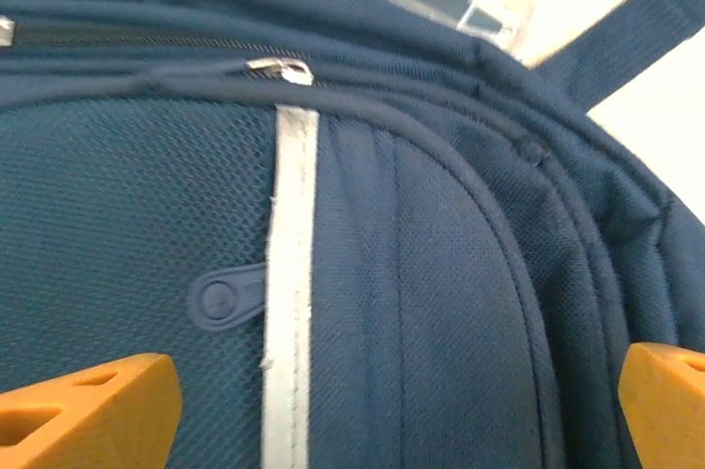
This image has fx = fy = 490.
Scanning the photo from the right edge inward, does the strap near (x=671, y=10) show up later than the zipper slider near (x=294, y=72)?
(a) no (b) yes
a
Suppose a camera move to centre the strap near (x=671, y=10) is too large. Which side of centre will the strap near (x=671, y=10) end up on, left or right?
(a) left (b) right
a
